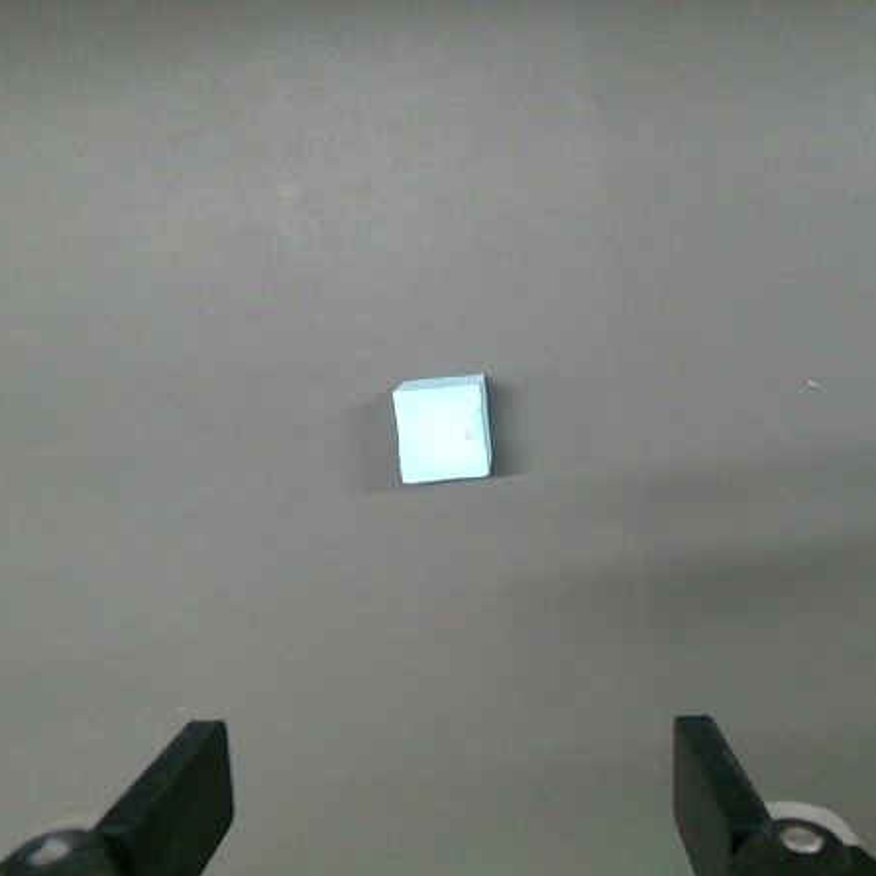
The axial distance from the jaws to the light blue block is thirty-four centimetres.
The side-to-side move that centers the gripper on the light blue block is three centimetres to the left.
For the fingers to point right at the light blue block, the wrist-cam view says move up.
